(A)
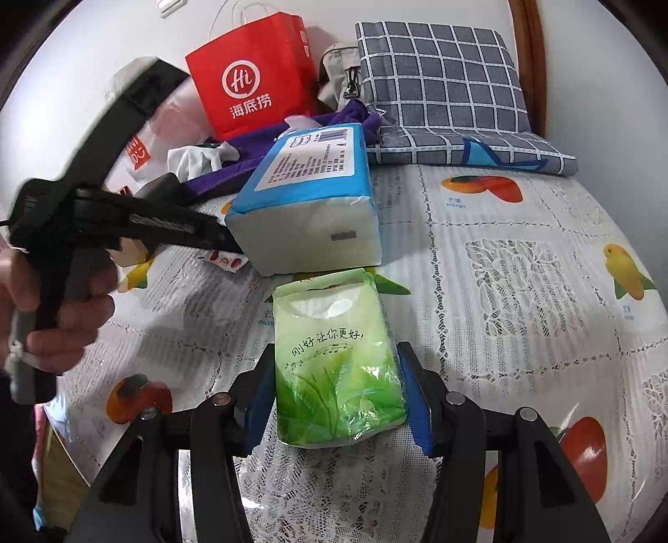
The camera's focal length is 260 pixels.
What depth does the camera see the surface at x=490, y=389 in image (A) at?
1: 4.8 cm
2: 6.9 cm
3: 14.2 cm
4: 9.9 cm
4: 9.9 cm
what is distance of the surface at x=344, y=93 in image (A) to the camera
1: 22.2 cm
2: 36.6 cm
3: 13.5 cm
2: 36.6 cm
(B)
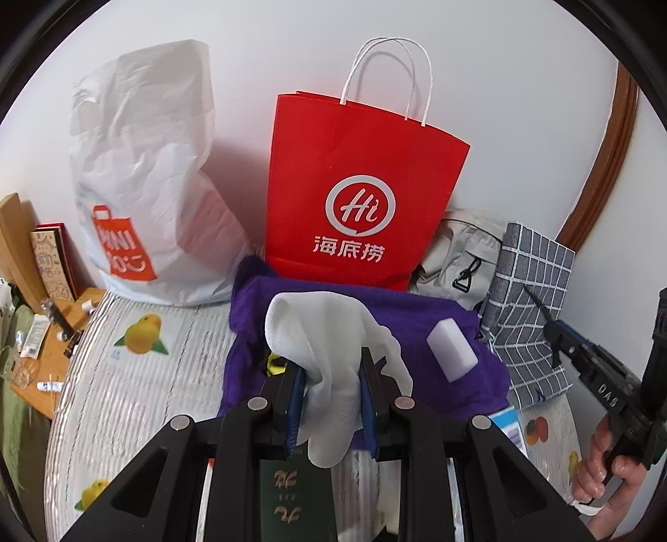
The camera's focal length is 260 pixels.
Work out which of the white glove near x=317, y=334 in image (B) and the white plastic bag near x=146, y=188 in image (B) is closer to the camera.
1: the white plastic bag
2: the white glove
2: the white glove
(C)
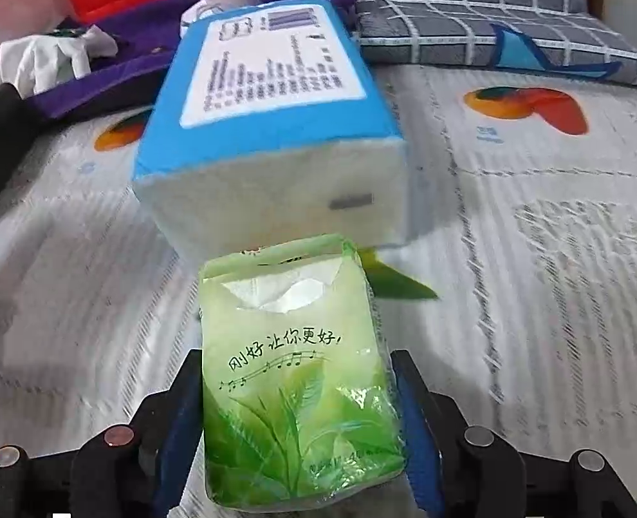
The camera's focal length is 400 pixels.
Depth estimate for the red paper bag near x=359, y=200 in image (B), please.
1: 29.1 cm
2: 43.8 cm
1: 29.1 cm
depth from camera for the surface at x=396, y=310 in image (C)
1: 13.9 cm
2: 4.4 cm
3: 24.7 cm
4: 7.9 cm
1: 13.9 cm
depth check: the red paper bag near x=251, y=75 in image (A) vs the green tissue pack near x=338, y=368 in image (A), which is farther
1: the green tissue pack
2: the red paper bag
2: the red paper bag
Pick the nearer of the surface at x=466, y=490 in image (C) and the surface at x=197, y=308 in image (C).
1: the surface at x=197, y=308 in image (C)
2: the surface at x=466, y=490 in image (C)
2: the surface at x=466, y=490 in image (C)
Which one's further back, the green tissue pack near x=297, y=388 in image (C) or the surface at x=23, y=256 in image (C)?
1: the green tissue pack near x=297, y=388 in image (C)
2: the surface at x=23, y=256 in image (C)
2: the surface at x=23, y=256 in image (C)
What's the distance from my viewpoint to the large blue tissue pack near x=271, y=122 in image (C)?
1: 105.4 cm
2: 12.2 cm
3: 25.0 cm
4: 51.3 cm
2: 12.2 cm
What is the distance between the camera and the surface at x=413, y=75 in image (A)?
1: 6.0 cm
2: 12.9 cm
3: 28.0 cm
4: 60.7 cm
3: 28.0 cm
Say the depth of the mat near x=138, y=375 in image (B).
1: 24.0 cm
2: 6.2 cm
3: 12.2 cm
1: 24.0 cm
